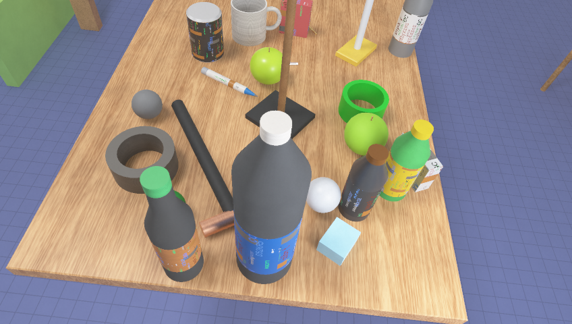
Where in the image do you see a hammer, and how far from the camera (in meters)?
[209,172], 0.661 meters

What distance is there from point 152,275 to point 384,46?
75.4cm

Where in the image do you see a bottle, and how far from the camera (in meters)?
(364, 183), 0.566 meters

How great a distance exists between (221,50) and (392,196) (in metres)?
0.498

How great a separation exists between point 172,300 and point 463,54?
2.035 m

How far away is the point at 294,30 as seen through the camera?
0.948 metres

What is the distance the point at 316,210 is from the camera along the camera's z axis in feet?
2.074

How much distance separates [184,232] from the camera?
463mm

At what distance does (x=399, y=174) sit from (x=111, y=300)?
1.079 metres

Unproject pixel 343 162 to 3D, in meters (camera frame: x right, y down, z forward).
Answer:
(0.110, 0.001, 0.729)

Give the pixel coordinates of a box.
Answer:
[299,18]

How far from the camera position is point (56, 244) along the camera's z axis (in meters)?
0.587

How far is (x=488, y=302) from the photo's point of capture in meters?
1.353

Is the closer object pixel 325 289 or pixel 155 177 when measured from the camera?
pixel 155 177

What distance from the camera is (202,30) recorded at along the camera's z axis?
799mm

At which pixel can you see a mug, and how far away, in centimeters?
(251, 22), 86.9 centimeters

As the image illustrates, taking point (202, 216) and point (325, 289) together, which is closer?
point (325, 289)

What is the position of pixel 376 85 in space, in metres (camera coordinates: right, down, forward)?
(0.190, -0.160, 0.798)

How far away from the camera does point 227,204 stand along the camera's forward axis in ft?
2.046

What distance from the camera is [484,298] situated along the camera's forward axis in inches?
53.50

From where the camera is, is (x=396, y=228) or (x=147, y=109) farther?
(x=147, y=109)
